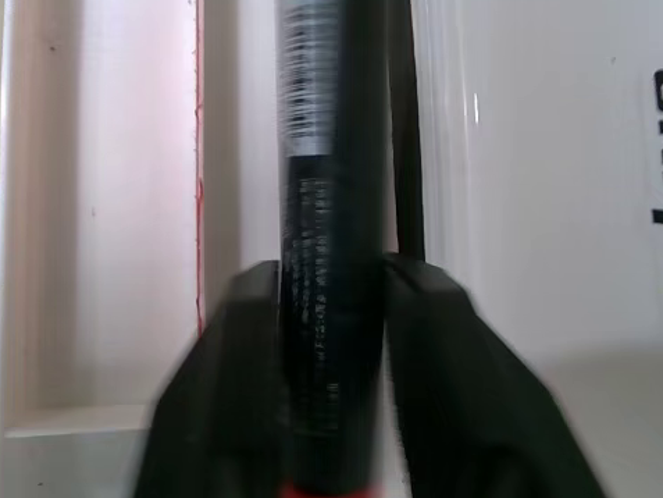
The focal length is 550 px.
The direct distance between the surface at (x=298, y=155) and the surface at (x=47, y=78) works out to 67mm.
The distance from the surface at (x=377, y=25) to the surface at (x=381, y=7) is 4mm.
The actual distance between the surface at (x=71, y=255) and the surface at (x=375, y=244) is close to 68mm.
Measured from the camera, the surface at (x=381, y=7) is 95mm away.
Looking through the camera, the surface at (x=375, y=244) is about 93mm away.
Of the two, the surface at (x=377, y=25) and the surface at (x=47, y=78), the farther is the surface at (x=47, y=78).
Looking through the camera, the surface at (x=298, y=155) is about 92mm away.
The surface at (x=71, y=255) is at a depth of 115mm.
